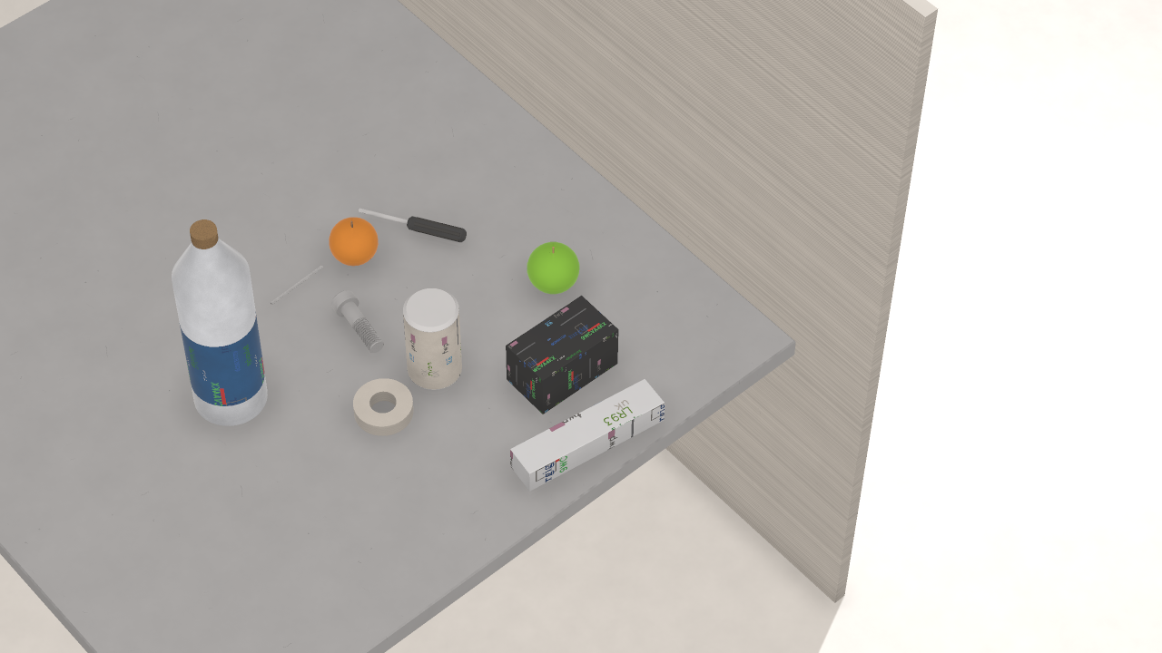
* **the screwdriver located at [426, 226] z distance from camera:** 3.32 metres
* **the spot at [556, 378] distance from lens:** 3.13 metres
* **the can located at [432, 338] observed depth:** 3.10 metres
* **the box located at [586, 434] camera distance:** 3.10 metres
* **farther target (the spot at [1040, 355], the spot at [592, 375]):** the spot at [1040, 355]
